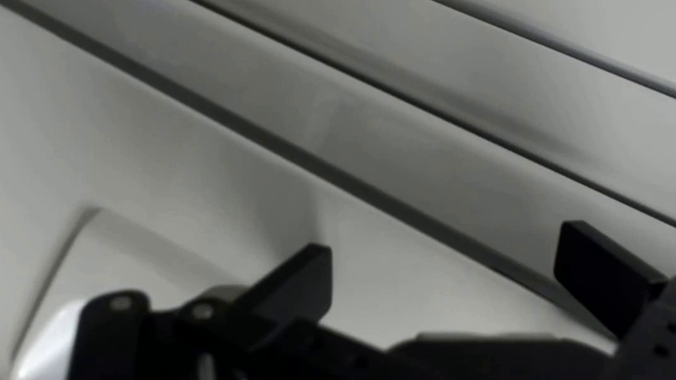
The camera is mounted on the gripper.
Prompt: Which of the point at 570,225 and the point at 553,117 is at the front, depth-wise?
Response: the point at 570,225

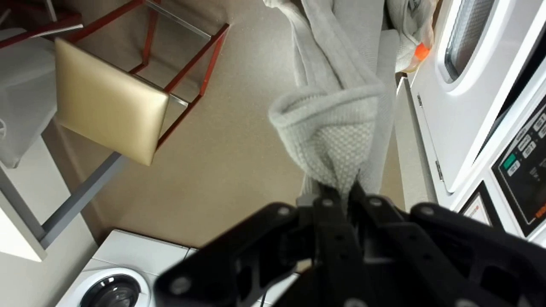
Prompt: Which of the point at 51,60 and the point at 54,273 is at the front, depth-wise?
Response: the point at 51,60

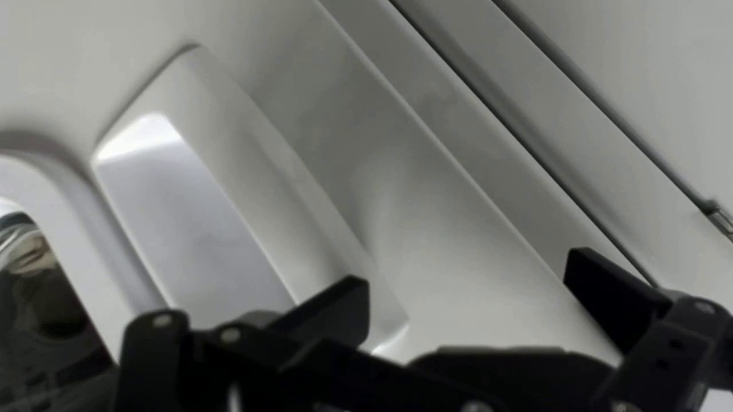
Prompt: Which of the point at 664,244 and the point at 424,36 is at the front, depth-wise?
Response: the point at 664,244

